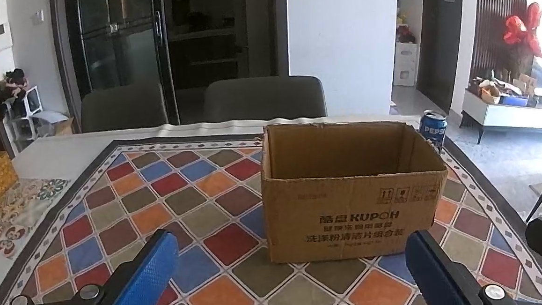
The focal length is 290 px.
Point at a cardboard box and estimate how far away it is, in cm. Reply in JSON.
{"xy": [345, 191], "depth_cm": 32.1}
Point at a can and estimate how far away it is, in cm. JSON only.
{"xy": [434, 123], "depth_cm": 56.2}
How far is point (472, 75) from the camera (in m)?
2.246
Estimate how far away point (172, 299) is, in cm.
32.9
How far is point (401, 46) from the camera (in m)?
3.337
